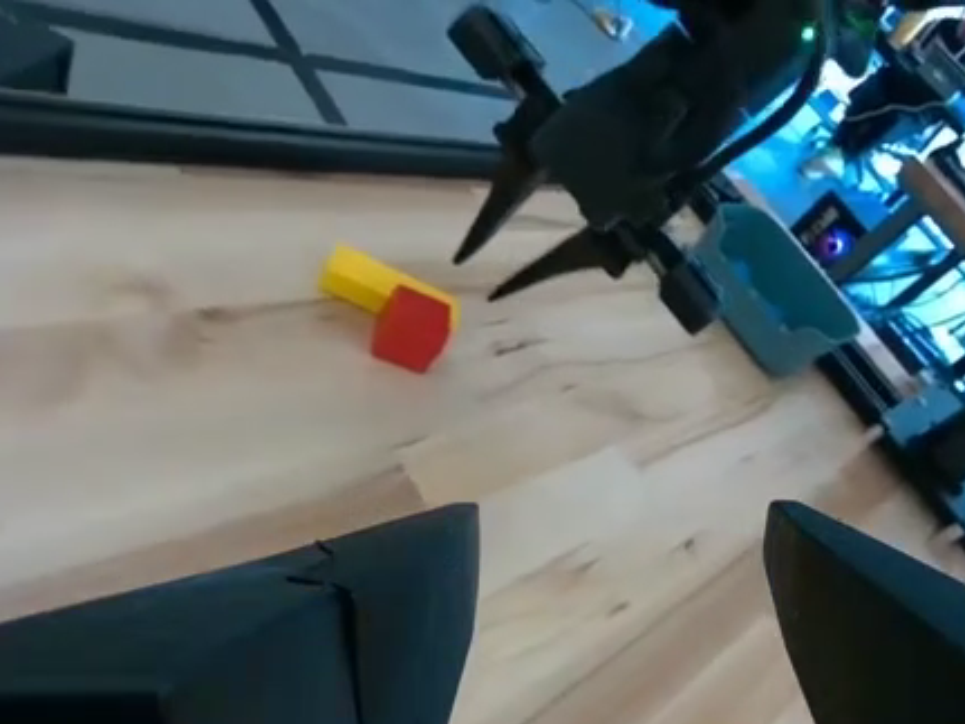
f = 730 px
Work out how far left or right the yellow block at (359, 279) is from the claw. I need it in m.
0.115 metres left.
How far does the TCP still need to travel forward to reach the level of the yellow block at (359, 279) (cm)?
Approximately 28.4 centimetres.
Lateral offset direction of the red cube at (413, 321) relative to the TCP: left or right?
Left.
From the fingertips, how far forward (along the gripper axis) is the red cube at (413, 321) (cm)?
Approximately 26.4 centimetres.
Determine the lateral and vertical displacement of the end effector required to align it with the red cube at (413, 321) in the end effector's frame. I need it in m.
0.084 metres left, then 0.028 metres down.
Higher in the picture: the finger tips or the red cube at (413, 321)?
The red cube at (413, 321).
